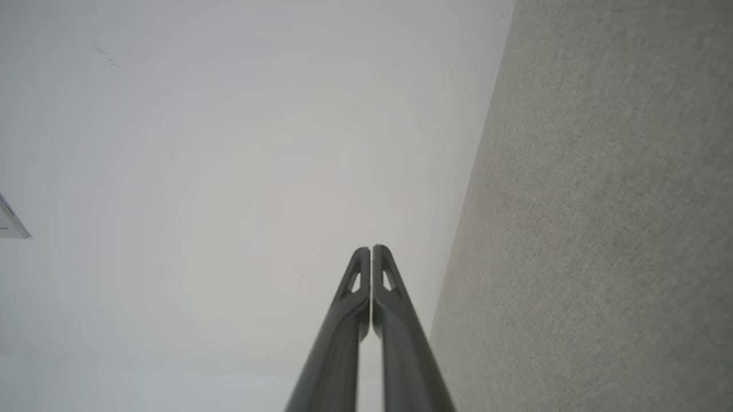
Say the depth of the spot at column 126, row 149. ~50.8 centimeters
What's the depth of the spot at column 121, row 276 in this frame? ~61.9 centimeters
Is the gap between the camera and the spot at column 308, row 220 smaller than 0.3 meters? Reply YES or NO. NO
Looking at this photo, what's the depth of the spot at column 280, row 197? ~56.2 centimeters
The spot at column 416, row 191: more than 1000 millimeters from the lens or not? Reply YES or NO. NO
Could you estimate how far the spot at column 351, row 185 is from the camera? ~58.7 centimeters
